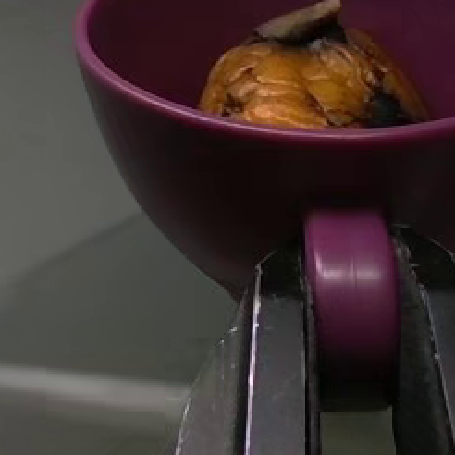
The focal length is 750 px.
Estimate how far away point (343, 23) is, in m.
0.183
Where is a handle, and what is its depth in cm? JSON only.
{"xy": [350, 269], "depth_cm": 9.1}
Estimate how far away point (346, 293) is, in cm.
9.0
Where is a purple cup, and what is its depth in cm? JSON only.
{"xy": [272, 191], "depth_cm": 10.6}
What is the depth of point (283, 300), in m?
0.083
